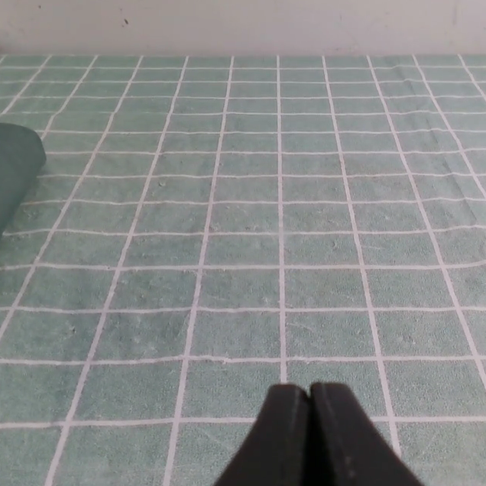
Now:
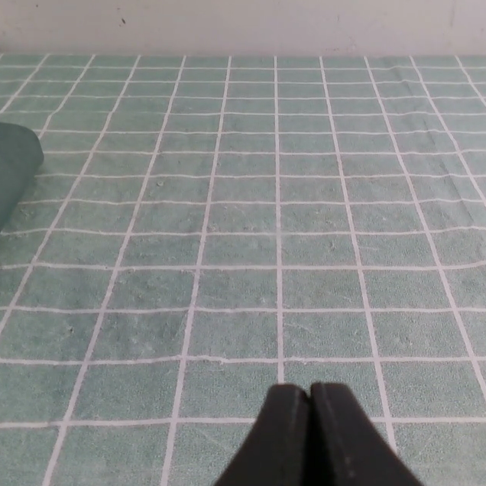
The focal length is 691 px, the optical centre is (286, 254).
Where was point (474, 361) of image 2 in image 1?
[477, 360]
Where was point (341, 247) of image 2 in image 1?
[343, 246]
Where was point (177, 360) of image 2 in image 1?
[180, 360]
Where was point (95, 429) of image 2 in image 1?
[98, 429]
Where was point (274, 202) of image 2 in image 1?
[277, 201]
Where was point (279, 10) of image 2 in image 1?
[281, 10]
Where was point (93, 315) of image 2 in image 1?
[96, 316]
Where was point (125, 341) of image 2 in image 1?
[128, 341]
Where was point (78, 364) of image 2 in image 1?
[80, 364]
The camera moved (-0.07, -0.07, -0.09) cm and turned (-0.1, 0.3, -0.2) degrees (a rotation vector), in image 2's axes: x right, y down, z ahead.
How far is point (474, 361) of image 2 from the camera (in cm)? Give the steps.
Same point in image 1: (477, 360)
Lens distortion: small
Corrected for the turn = (477, 360) rotated by (0.1, -0.3, 0.2) degrees = (473, 359)
Parallax in y = 359 - 361 = -2 px, too small to triangulate
Estimated depth ~ 34.9 cm
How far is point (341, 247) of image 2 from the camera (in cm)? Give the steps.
Same point in image 1: (343, 246)
Lens distortion: small
Corrected for the turn = (343, 246) rotated by (0.1, -0.3, 0.2) degrees = (339, 245)
Parallax in x = 339 - 341 = -2 px, too small to triangulate
Estimated depth ~ 43.9 cm
